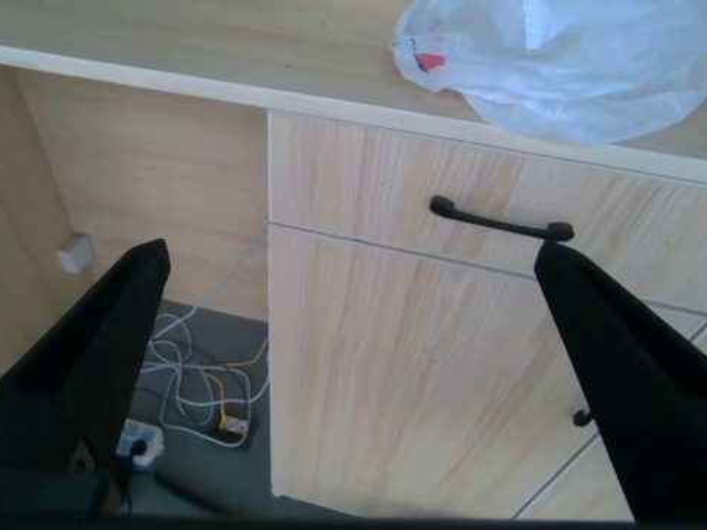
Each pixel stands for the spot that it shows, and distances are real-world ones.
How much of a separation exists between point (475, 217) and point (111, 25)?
408mm

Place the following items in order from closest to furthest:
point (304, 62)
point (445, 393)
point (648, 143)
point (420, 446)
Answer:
point (648, 143) → point (304, 62) → point (445, 393) → point (420, 446)

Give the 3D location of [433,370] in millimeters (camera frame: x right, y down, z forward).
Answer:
(100, 132, 606)

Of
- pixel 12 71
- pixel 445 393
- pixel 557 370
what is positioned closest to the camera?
pixel 557 370

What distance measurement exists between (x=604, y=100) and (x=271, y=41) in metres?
0.304

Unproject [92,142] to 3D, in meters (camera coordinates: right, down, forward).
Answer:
(-0.568, -0.267, 1.023)

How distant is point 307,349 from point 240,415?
1.972ft

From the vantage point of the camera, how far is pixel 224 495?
102.7 cm

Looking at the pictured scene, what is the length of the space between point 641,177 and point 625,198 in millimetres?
21

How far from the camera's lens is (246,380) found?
1.187 m

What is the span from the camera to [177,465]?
41.61 inches

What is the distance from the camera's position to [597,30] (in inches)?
12.90

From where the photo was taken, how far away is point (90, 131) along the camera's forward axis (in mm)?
1004

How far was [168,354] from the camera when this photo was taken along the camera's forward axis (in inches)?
48.24

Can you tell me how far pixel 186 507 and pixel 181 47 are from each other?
0.929m

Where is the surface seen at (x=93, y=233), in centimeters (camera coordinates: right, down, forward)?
(-67.2, -8.1, 121.6)

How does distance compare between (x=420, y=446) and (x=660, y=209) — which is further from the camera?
(x=420, y=446)

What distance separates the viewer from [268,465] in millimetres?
1074

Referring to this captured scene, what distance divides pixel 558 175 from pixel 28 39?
493 millimetres

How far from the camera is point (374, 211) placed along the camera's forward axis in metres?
0.465

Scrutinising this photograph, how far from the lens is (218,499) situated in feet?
3.344

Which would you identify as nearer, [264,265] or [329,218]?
[329,218]

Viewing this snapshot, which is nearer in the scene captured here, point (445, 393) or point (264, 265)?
point (445, 393)
